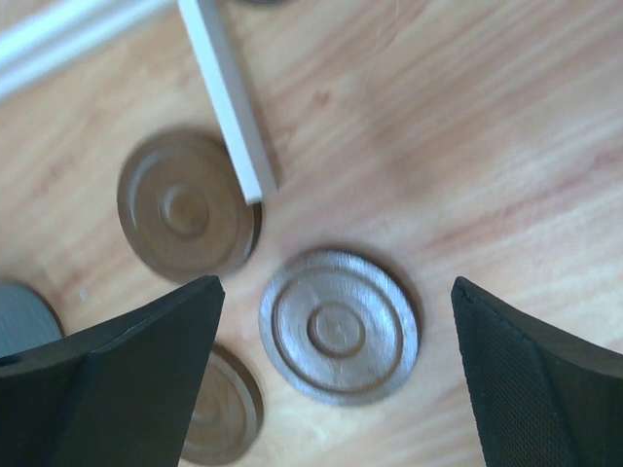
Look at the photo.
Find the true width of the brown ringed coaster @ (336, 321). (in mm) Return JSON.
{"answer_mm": 109}
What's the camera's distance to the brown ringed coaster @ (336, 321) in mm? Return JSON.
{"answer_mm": 275}
